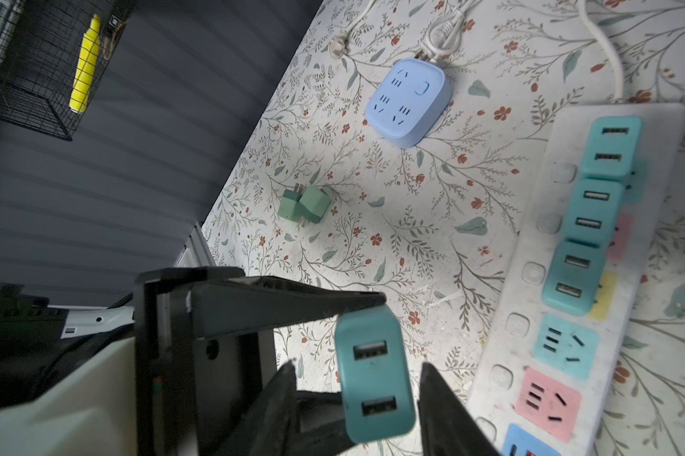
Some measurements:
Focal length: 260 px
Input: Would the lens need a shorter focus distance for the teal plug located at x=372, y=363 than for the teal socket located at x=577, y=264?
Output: Yes.
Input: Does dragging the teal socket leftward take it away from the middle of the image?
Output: No.
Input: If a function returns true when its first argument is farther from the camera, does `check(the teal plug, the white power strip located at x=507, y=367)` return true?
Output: No.
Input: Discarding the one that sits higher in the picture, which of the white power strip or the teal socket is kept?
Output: The white power strip.
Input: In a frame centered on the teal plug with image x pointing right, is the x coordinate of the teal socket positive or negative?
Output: Positive.
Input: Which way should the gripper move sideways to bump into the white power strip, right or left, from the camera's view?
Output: Right.
